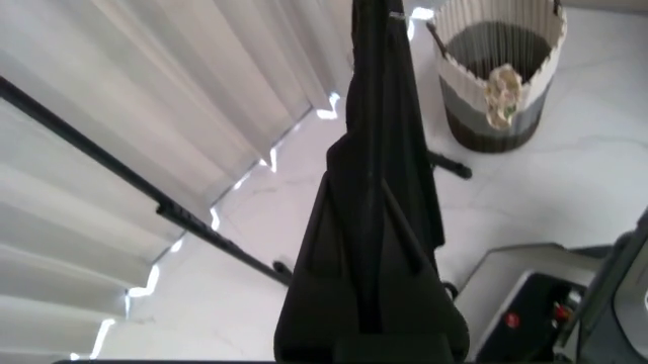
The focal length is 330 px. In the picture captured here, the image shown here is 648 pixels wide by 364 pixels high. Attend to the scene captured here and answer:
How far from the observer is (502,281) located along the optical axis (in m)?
0.802

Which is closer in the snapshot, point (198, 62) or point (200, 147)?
point (198, 62)

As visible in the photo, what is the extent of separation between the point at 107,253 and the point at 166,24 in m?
0.927

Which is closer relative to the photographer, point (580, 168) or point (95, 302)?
point (580, 168)

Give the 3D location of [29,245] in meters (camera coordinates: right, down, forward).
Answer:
(-0.985, 0.213, 1.097)

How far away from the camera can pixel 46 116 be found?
1.491ft

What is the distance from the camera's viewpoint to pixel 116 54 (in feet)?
3.404

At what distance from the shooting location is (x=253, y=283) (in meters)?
1.307

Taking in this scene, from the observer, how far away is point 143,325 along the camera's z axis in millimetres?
1371

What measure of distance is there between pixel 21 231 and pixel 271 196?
882 millimetres

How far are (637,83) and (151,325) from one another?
2094 mm

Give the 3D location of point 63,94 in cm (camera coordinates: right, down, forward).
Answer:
(-79.4, -27.1, 100.0)

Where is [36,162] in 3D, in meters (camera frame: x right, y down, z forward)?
(-0.892, -0.063, 1.019)

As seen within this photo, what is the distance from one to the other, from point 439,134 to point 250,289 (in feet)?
3.253

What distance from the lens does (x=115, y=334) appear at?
139.3cm

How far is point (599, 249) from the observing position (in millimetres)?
771

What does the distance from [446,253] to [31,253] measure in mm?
1410

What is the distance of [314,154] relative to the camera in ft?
5.080

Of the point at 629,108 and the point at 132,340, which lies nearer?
the point at 629,108

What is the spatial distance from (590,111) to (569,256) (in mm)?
710

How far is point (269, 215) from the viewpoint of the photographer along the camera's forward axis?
145.2 centimetres
